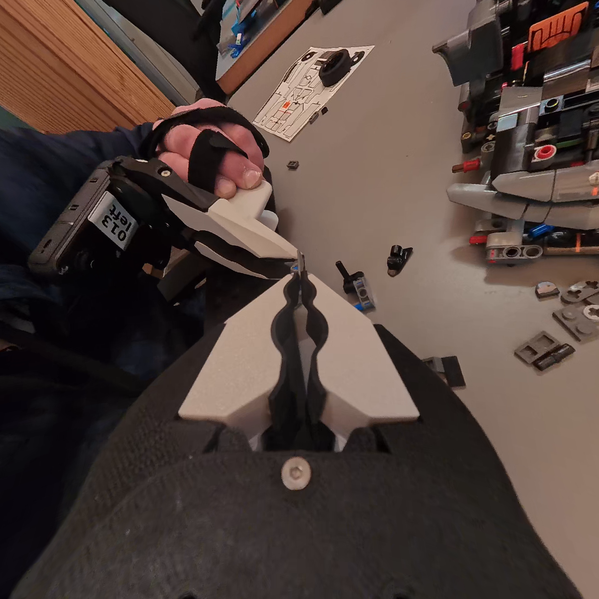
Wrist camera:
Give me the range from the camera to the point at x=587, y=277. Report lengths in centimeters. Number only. 12.4
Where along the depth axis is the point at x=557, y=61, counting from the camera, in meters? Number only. 0.129
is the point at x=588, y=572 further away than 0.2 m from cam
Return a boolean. False
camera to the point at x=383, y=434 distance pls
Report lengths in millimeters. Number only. 60
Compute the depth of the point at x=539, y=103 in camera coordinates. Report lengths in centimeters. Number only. 11.9
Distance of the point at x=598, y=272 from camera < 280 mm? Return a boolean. True
